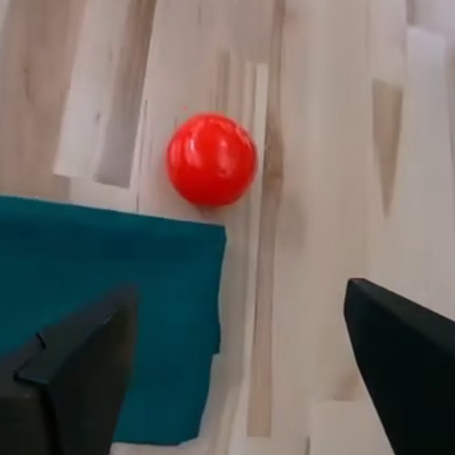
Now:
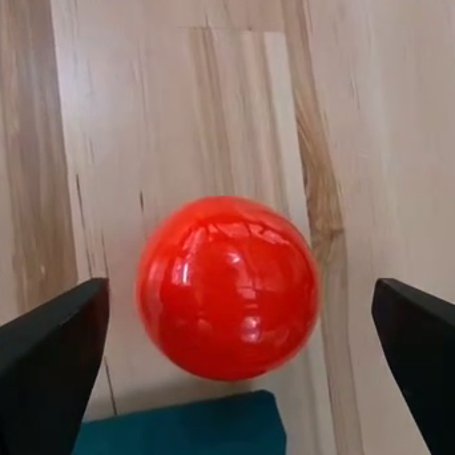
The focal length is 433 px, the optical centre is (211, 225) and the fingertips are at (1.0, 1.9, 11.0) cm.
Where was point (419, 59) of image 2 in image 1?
[344, 102]
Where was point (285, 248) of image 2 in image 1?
[247, 147]
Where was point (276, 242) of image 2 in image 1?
[244, 142]
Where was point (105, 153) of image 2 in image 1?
[163, 96]
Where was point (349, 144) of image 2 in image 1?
[294, 132]
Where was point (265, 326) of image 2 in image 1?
[228, 181]
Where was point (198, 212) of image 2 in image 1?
[207, 119]
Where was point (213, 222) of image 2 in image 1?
[214, 124]
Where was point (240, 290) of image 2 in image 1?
[220, 160]
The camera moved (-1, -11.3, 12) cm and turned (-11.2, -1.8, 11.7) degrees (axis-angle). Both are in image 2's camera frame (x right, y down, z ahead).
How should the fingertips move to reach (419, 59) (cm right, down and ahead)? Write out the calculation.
Match in image 1: (344, 102)
Lens distortion: small
Corrected for the turn = (344, 102) rotated by (11.2, 1.8, -11.7) degrees = (332, -27)
Disparity in x = 332 - 419 = -87 px
Pixels from centre = 332 - 211 = 121 px
Depth = (focal length * move right - pixels from centre * move ahead) / disparity = (433 * (-1) - 121 * 12) / (-87) = (-433 - 1452) / (-87) = -1885 / (-87) = 21.7 cm
Right of the camera: about 10.5 cm
Down from the camera: about -8.4 cm
From the fingertips = (right, down, depth) - fingertips = (10.5, -8.4, 21.7) - (1.0, 1.9, 11.0) = (9.5, -10.3, 10.7) cm
Is that point where the fingertips would close? no
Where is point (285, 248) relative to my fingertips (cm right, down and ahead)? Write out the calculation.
Match in image 1: (247, 147)
Lens distortion: small
Corrected for the turn = (247, 147) rotated by (11.2, 1.8, -11.7) degrees = (237, 48)
Disparity in y = 48 - 248 = -200 px
Pixels from centre = 48 - 225 = -177 px
Depth = (focal length * move down - pixels from centre * move ahead) / disparity = (433 * (-11.3) - (-177) * 12) / (-200) = (-4892.9 - (-2124)) / (-200) = -2768.9 / (-200) = 13.8 cm
Right of the camera = (x - centre x) * depth / focal length = (285 - 211) * 13.8 / 433 = 2.4 cm
Down from the camera = (y - centre y) * depth / focal length = (248 - 225) * 13.8 / 433 = 0.7 cm
From the fingertips = (right, down, depth) - fingertips = (2.4, 0.7, 13.8) - (1.0, 1.9, 11.0) = (1.4, -1.2, 2.8) cm
Is that point where the fingertips would close? no
